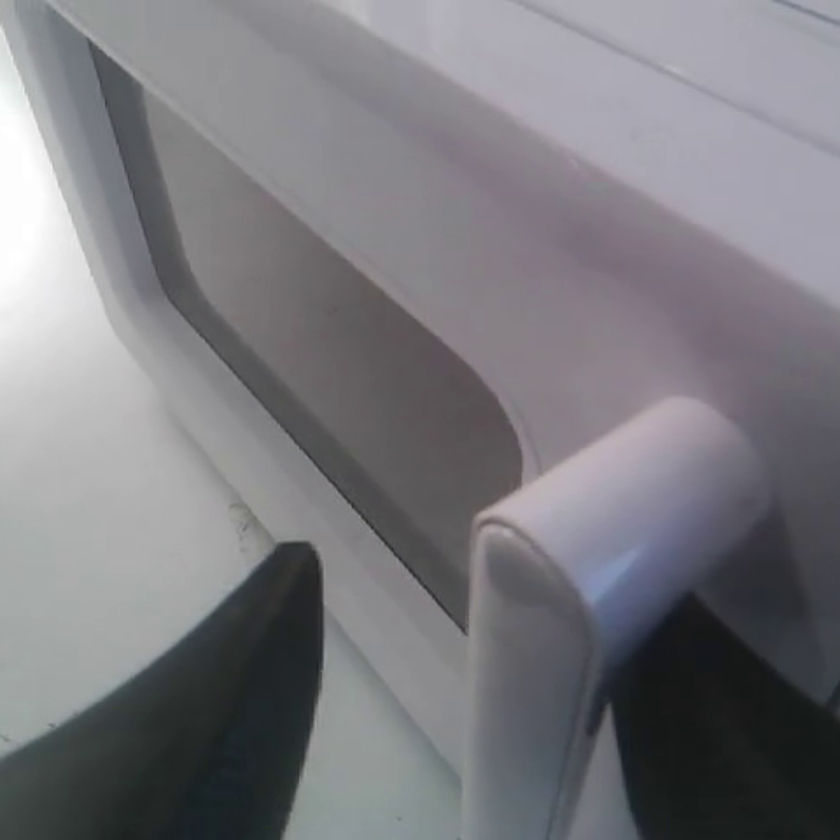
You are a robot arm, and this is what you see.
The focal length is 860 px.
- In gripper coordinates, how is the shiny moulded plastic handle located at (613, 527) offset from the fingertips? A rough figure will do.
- Right 1 cm; up 3 cm; back 2 cm.
